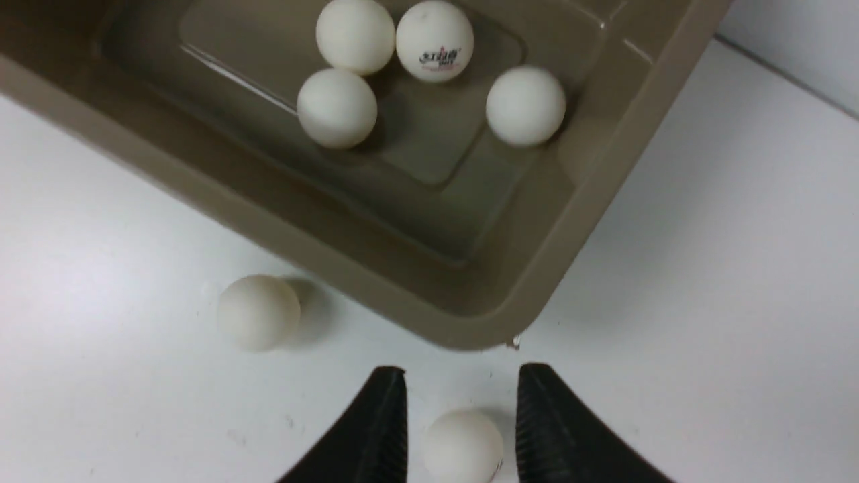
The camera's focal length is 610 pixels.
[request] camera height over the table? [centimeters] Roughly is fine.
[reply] 33 centimeters
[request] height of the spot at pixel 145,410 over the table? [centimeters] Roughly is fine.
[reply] 0 centimeters
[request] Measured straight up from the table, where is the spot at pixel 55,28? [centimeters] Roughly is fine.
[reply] 2 centimeters
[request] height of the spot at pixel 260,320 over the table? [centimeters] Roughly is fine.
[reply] 4 centimeters
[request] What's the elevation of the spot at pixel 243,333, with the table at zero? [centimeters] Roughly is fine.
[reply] 3 centimeters
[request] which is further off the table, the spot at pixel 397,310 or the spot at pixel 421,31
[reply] the spot at pixel 397,310
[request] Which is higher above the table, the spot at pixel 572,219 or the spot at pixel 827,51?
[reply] the spot at pixel 572,219
